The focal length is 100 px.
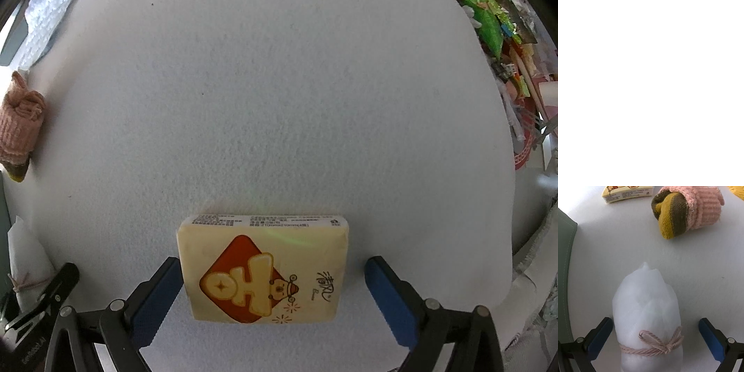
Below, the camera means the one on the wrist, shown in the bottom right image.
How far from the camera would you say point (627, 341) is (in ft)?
0.21

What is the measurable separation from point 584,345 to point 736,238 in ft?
0.69

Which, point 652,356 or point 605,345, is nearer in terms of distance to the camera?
point 652,356

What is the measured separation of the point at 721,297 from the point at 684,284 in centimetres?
4.9

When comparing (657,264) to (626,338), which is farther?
(657,264)

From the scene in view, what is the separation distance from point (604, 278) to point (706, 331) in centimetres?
11.8

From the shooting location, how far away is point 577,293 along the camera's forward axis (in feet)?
0.34

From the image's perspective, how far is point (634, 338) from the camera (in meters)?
0.06

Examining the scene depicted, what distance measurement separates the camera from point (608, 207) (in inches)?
4.49

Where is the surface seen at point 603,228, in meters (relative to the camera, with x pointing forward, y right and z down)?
(0.110, -0.061, -0.066)

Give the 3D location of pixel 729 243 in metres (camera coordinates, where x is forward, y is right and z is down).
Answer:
(0.102, 0.104, -0.050)

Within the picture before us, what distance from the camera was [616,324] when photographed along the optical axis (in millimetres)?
76

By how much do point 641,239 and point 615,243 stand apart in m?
0.03

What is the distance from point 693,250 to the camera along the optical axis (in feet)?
0.34

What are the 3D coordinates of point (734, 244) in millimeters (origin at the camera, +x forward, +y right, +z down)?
(102, 114, -51)

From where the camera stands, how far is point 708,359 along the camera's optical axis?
9.0 cm

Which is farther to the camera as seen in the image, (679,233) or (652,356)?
(679,233)

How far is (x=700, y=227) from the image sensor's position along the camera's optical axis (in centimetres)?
9.4

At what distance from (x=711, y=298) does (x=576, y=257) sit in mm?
173

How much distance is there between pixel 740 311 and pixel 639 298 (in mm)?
131

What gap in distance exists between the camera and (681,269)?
10.2 centimetres
